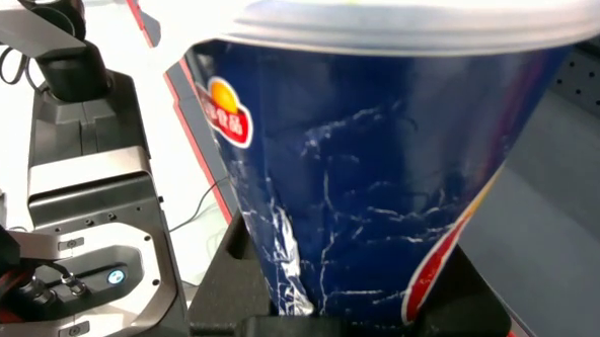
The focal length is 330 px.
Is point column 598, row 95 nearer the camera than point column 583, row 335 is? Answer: no
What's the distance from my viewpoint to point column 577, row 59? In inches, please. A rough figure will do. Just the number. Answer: 15
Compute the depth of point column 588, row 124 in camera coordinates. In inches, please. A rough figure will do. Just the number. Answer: 15
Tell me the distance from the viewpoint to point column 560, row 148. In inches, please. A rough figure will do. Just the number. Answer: 14
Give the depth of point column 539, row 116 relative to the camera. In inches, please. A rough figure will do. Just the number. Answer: 16
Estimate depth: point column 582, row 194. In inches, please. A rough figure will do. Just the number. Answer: 13
